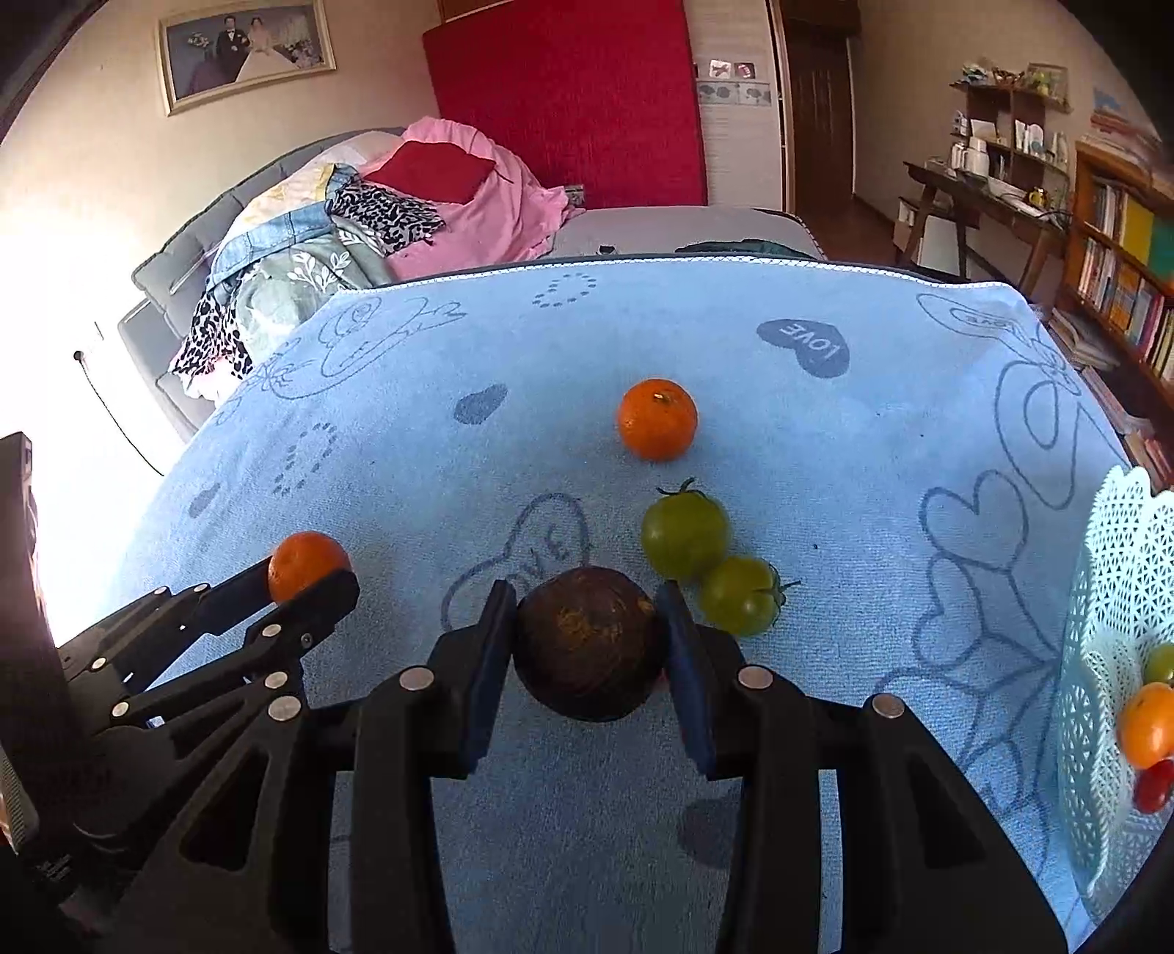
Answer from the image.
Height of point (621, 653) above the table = 65 mm
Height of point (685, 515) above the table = 27 mm
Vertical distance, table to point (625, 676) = 62 mm
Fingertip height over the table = 43 mm
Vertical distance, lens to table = 163 mm
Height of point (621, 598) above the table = 65 mm
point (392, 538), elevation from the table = 0 mm
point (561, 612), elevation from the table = 65 mm
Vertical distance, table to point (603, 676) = 62 mm
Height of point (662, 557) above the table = 16 mm
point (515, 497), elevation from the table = 0 mm
